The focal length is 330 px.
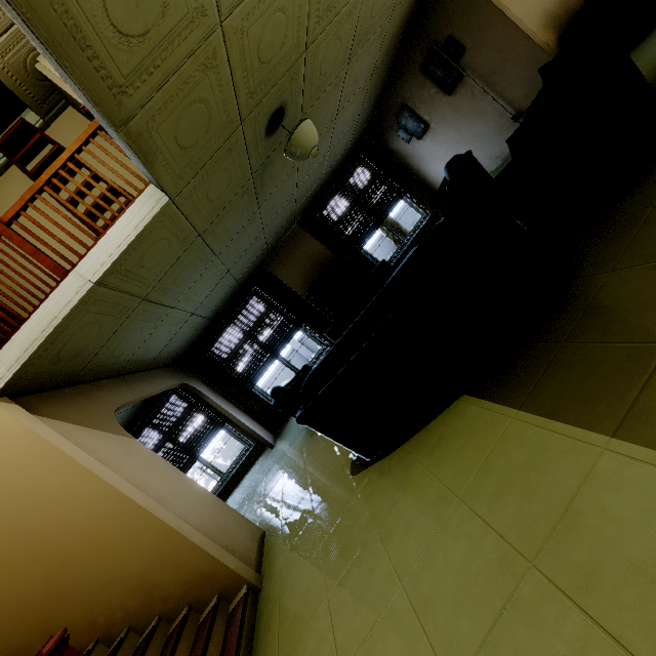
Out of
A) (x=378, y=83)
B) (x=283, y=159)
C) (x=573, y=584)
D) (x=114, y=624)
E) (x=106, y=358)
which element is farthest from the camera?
(x=378, y=83)

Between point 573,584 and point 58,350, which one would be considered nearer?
point 573,584

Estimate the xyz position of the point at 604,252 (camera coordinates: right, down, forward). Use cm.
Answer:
(168, -46, 199)

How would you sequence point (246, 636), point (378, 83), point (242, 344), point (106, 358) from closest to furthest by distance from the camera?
point (246, 636) < point (106, 358) < point (378, 83) < point (242, 344)

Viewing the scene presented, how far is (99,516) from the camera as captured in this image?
277 centimetres

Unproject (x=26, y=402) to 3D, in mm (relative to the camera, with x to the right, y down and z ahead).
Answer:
(-2791, 687, 3033)

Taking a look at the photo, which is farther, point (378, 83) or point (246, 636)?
point (378, 83)

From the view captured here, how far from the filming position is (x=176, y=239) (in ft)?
11.7

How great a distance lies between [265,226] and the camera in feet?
20.0

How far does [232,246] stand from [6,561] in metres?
4.26

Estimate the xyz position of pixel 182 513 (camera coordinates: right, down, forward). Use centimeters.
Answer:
(-140, 178, 316)

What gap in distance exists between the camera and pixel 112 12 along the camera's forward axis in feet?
5.16

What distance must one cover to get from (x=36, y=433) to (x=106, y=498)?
0.79 meters

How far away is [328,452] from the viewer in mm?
3830

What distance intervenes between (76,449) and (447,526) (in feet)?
10.1

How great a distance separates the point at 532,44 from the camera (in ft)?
15.3

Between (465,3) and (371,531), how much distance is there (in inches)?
267

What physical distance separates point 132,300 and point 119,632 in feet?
9.93

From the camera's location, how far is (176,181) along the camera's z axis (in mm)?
2891

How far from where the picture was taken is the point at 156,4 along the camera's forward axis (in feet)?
5.65

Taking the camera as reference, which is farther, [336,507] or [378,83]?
[378,83]

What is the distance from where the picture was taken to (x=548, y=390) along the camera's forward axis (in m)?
1.64

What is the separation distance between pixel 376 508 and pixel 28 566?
291 cm
